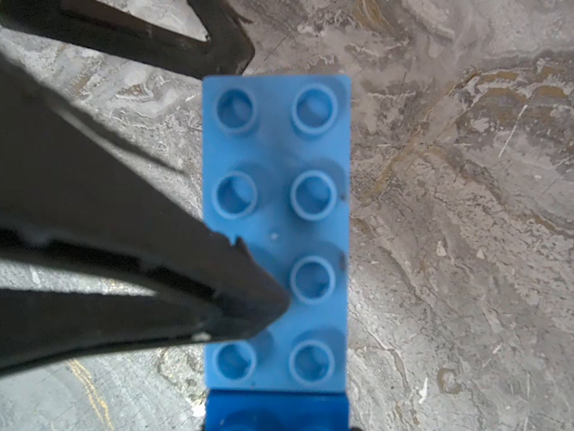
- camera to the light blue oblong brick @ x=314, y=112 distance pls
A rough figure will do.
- 0.09 m.
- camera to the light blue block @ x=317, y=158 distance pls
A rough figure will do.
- 0.09 m.
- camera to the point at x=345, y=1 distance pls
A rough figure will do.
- 0.20 m.
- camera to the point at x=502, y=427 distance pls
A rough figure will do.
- 0.20 m.
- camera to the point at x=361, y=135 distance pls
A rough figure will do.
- 0.20 m.
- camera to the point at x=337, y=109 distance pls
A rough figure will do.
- 0.09 m.
